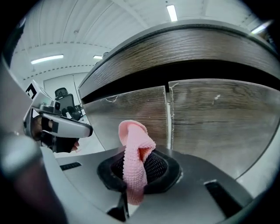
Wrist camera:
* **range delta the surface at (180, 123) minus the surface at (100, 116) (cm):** -11.0
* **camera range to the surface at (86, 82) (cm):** 18.4
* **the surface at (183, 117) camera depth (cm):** 9.6
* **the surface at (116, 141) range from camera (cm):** 23.2
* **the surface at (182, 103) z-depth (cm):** 9.0
